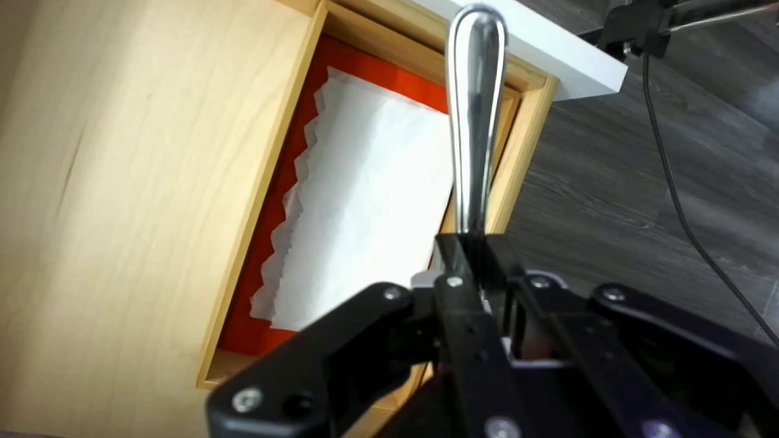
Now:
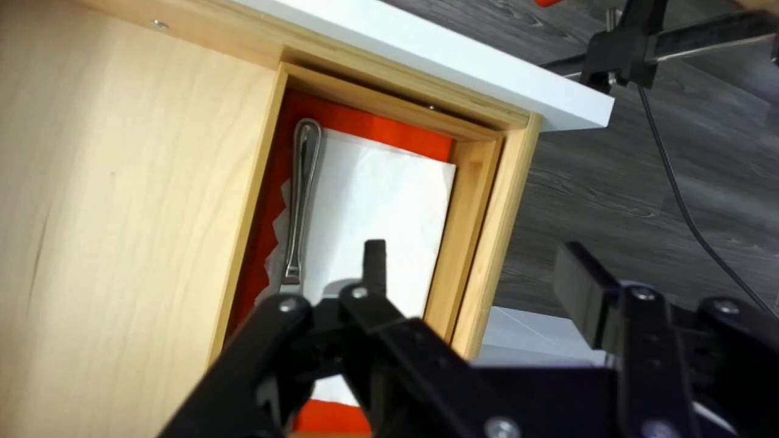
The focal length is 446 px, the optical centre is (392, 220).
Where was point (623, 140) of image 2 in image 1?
[624, 151]
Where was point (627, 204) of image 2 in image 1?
[622, 213]
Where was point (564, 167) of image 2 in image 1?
[564, 171]
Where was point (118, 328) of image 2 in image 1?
[139, 246]
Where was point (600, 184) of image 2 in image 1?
[598, 191]
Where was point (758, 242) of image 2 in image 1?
[746, 263]
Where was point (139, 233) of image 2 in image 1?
[167, 156]
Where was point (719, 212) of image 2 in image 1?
[710, 230]
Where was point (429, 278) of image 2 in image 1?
[437, 231]
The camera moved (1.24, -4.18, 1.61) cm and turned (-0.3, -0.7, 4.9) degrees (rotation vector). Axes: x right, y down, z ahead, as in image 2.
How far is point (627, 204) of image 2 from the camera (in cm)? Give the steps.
Same point in image 1: (622, 213)
Lens distortion: small
Corrected for the turn = (622, 213) rotated by (0.3, 0.7, -4.9) degrees = (627, 191)
Disparity in y = 191 - 204 = -13 px
Pixels from centre = 191 - 220 = -29 px
Depth = (focal length · move down - pixels from centre · move ahead) / disparity = (446 · (-4.18) - (-29) · 1.61) / (-13) = (-1864.28 - (-46.69)) / (-13) = -1817.59 / (-13) = 139.8 cm
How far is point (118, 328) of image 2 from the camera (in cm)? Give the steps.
Same point in image 1: (139, 246)
Lens distortion: small
Corrected for the turn = (139, 246) rotated by (0.3, 0.7, -4.9) degrees = (149, 265)
Disparity in y = 265 - 328 = -63 px
Pixels from centre = 265 - 220 = 45 px
Depth = (focal length · move down - pixels from centre · move ahead) / disparity = (446 · (-4.18) - 45 · 1.61) / (-63) = (-1864.28 - 72.45) / (-63) = -1936.73 / (-63) = 30.7 cm
